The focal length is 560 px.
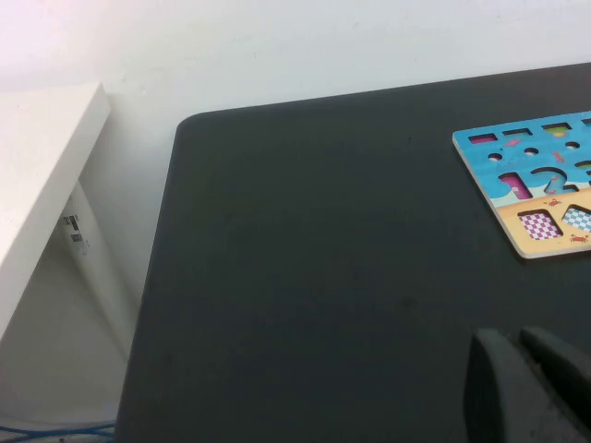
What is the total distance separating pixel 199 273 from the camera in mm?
434

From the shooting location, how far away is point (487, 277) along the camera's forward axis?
395 millimetres

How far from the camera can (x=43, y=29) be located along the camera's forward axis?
63.3 centimetres

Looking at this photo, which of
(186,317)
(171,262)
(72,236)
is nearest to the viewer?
(186,317)

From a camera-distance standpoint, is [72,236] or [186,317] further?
[72,236]

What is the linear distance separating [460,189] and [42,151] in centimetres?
41.1

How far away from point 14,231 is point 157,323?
170 millimetres

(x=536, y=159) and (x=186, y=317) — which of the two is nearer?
(x=186, y=317)

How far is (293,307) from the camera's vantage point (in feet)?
1.292

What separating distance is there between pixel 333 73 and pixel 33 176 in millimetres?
342

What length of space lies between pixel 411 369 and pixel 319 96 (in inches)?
16.20

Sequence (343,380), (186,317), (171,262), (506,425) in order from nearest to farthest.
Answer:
1. (506,425)
2. (343,380)
3. (186,317)
4. (171,262)

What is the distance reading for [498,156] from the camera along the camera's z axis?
0.511 metres

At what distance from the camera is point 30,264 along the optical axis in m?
0.484

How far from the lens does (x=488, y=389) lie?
0.099 meters

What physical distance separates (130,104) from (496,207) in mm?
449

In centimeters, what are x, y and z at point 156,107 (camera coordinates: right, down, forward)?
(-17.2, -14.5, 68.5)

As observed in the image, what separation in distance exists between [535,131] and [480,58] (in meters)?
0.156

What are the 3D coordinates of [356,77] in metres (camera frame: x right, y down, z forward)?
(0.069, -0.174, 0.658)

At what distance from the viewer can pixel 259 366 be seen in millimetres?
357

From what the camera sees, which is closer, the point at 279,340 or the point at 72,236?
the point at 279,340

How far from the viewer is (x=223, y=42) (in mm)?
636

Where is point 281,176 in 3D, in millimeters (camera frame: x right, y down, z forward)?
(-16, -47, 527)
